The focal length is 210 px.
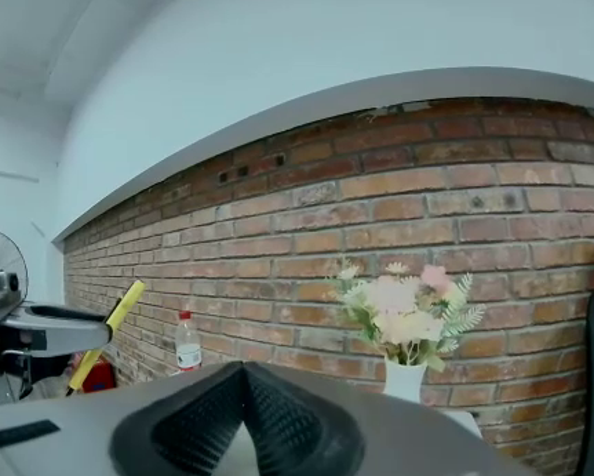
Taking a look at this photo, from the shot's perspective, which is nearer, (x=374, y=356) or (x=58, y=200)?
(x=374, y=356)

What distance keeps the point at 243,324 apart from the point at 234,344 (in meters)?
0.069

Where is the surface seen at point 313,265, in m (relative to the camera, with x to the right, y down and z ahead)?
(0.040, 0.064, 0.490)

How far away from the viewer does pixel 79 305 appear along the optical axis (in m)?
1.014

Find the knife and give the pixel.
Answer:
(115, 323)

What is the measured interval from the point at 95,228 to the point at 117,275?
0.503 m

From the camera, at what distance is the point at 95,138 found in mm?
815

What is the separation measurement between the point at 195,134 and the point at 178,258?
1.361ft

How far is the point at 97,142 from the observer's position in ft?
2.610

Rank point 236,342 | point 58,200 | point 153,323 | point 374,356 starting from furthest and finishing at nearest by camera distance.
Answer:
point 58,200, point 153,323, point 236,342, point 374,356

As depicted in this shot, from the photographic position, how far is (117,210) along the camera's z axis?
2.798 ft

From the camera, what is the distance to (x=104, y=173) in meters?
0.701

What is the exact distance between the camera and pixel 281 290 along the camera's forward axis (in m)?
0.507

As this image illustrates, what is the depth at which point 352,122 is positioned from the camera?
0.496 metres

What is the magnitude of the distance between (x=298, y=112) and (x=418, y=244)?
379 mm

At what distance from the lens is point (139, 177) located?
0.592 m

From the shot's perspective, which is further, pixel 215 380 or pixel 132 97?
pixel 132 97

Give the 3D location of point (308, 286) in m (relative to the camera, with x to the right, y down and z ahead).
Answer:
(0.028, 0.113, 0.487)
